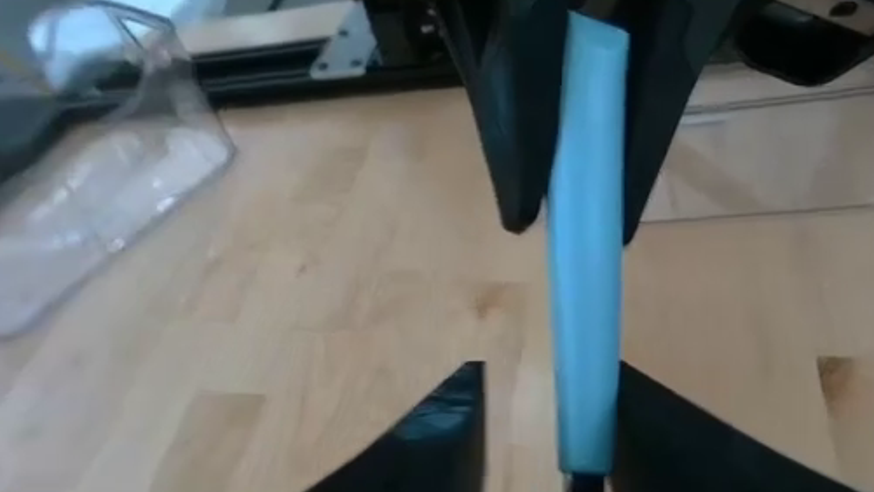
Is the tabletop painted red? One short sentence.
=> No, it's light, bare-looking wood.
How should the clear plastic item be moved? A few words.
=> Gently, without scratching it
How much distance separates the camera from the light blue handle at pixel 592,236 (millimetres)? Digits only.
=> 100
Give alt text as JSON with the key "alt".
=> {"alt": "Black gripper fingers around a light blue handle above a pale wooden surface, with a clear plastic item to the left"}
